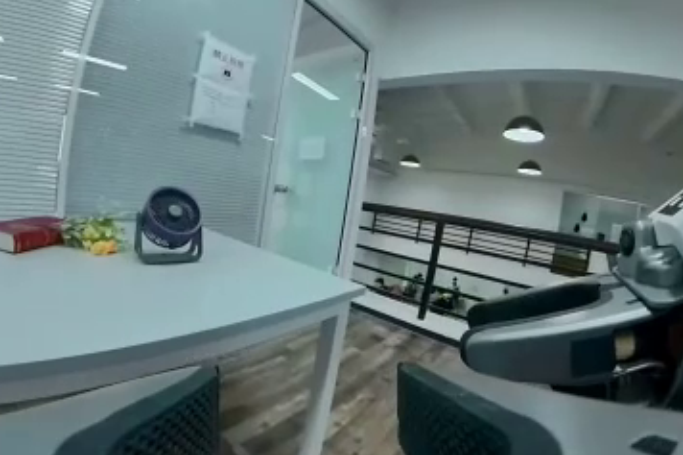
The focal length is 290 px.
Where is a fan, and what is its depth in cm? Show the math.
Location: (169, 217)
Edge pixels: (137, 225), (200, 225)
Apparent size = 200 - 137 = 63 px
Physical size ≈ 15.9 cm
Distance = focal length · physical size / apparent size = 290 · 15.9 / 63 = 73.2 cm
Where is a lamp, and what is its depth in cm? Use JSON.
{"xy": [524, 129], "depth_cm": 295.3}
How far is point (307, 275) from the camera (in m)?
0.781
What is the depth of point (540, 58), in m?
1.659
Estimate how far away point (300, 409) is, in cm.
124.5
